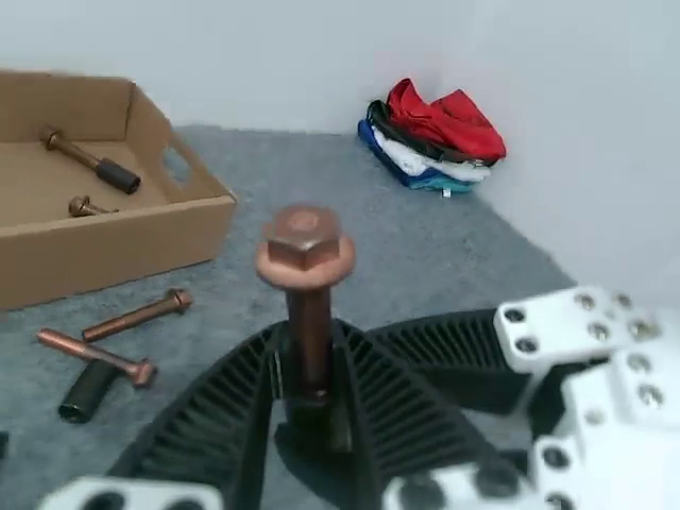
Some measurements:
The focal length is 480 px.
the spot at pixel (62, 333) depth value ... 305 mm
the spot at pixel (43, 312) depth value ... 317 mm
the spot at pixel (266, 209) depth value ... 501 mm
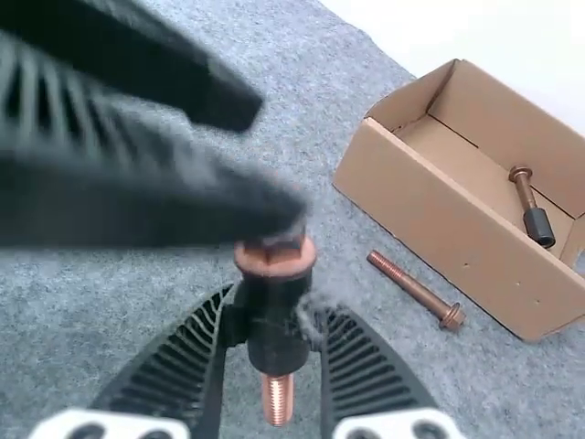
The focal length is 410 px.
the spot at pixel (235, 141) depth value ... 328 mm
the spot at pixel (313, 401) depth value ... 226 mm
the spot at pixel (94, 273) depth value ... 231 mm
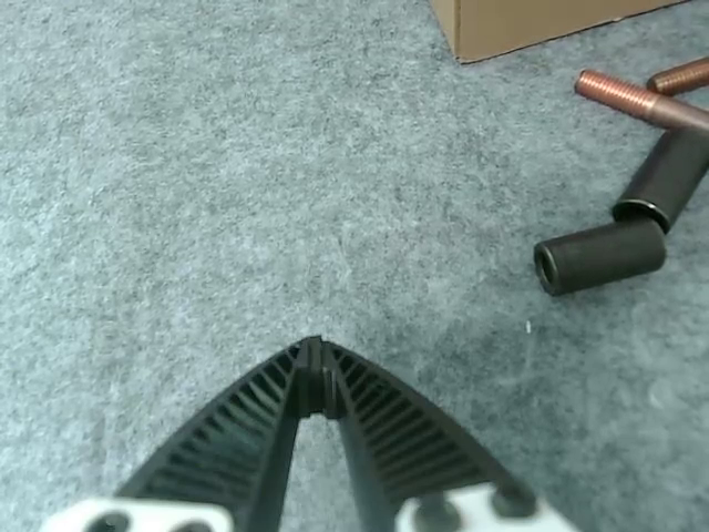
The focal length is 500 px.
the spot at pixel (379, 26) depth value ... 229 mm
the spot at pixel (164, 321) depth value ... 182 mm
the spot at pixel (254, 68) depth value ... 231 mm
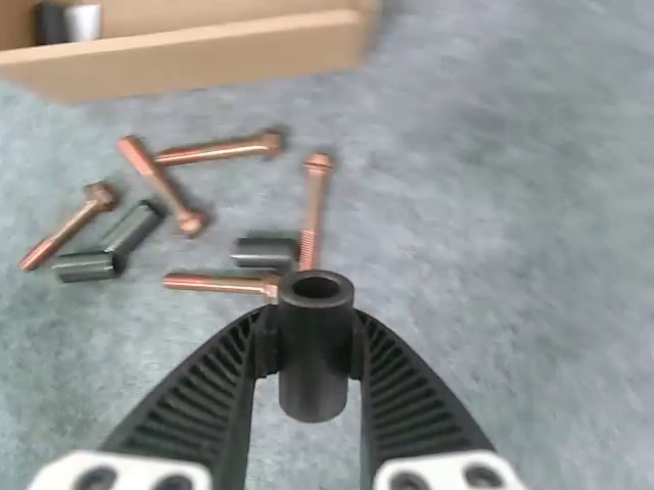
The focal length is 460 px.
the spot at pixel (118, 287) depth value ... 287 mm
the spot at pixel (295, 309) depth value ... 117 mm
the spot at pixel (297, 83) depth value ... 277 mm
